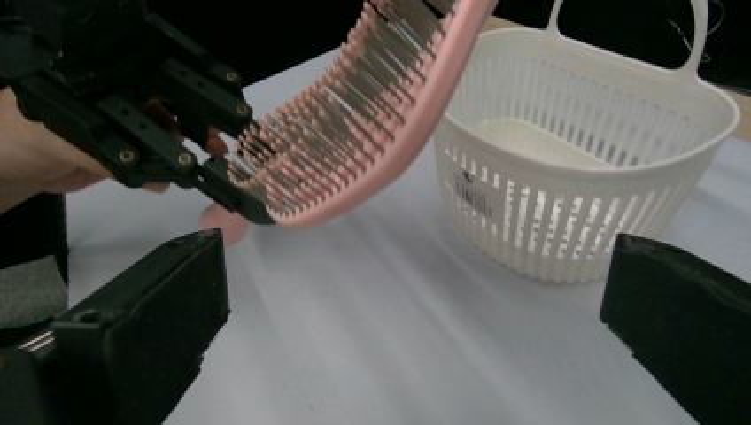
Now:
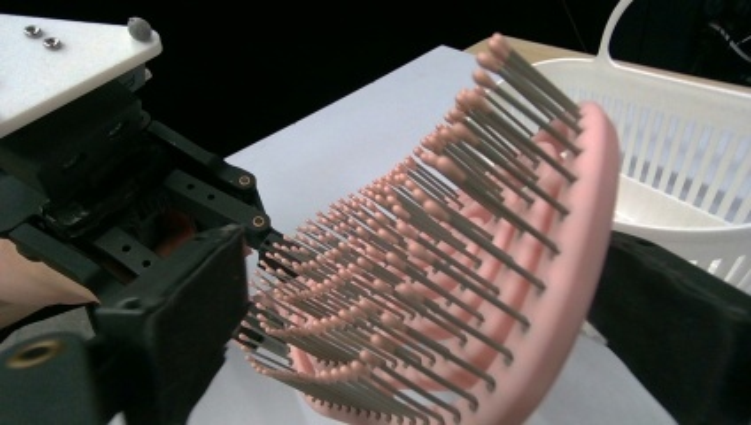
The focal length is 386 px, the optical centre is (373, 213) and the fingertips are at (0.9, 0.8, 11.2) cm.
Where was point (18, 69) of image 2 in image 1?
out of view
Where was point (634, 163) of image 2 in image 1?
[555, 120]
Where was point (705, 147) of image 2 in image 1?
[617, 110]
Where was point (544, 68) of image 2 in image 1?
[498, 35]
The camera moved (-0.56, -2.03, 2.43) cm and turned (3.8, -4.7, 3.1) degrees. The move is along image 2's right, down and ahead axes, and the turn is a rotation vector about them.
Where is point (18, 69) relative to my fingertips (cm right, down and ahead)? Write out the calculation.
Same point in image 1: out of view, so can't triangulate
Depth ≈ 11.0 cm
Right of the camera = (x − centre x) × depth / focal length = (18 − 373) × 11.0 / 386 = -10.1 cm
Down from the camera = (y − centre y) × depth / focal length = (69 − 213) × 11.0 / 386 = -4.1 cm
Offset = (right, down, depth) − fingertips = (-10.1, -4.1, 11.0) − (0.9, 0.8, 11.2) = (-11.0, -4.9, -0.2) cm
Would closing now pinch that exact spot? no
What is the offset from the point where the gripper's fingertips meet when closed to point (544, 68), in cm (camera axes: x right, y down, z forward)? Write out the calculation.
Same point in image 1: (498, 35)
Lens distortion: small
With the camera's turn undone = (498, 35) rotated by (-3.8, 4.7, -3.1) degrees = (521, 53)
Parallax in x = 521 − 544 = -23 px
Pixels from centre = 521 − 373 = 148 px
Depth = (focal length × move right − pixels from centre × move ahead) / parallax = (386 × (-0.56) − 148 × 2.43) / (-23) = (-216.16 − 359.64) / (-23) = -575.8 / (-23) = 25.0 cm
Right of the camera ≈ 11.2 cm
Down from the camera ≈ -9.5 cm
Offset = (right, down, depth) − fingertips = (11.2, -9.5, 25.0) − (0.9, 0.8, 11.2) = (10.3, -10.3, 13.8) cm
Would closing now pinch that exact spot? no
